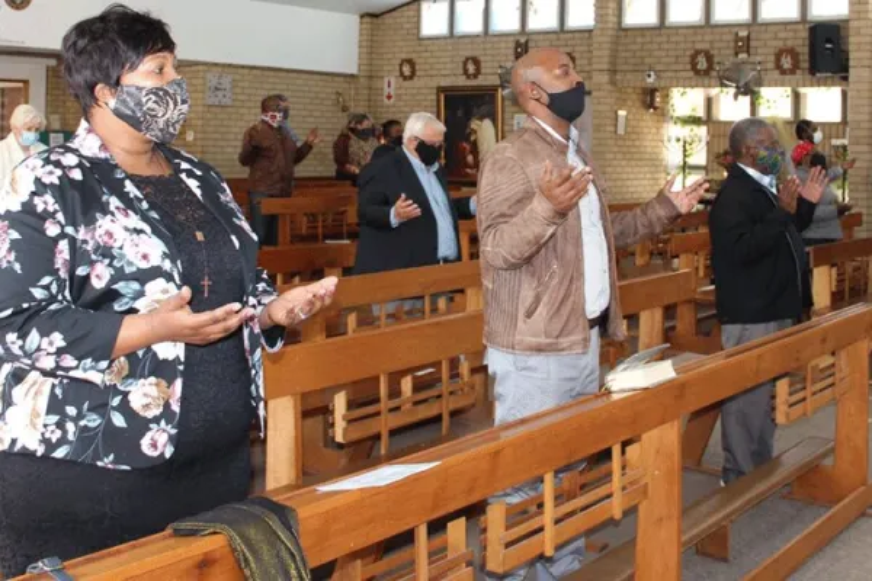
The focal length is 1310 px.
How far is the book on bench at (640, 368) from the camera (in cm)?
393.2
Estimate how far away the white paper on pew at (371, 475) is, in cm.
283.4
